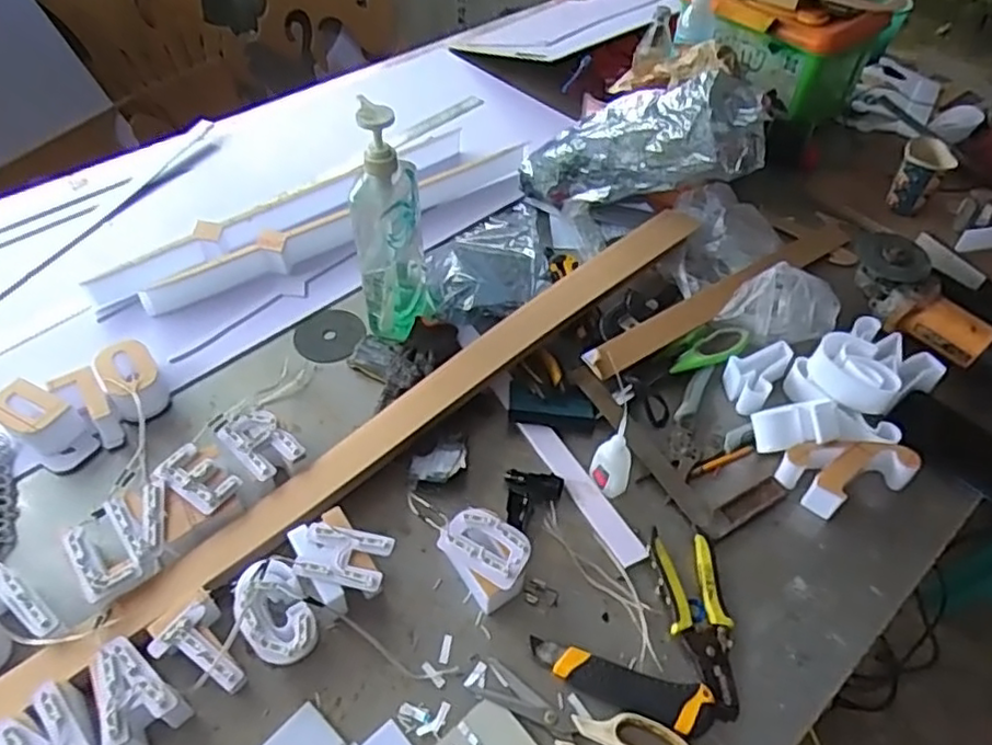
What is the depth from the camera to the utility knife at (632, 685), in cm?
60.6
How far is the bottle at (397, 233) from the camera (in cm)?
78.9
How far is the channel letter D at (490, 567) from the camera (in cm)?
66.4
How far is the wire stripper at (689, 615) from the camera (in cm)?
64.4
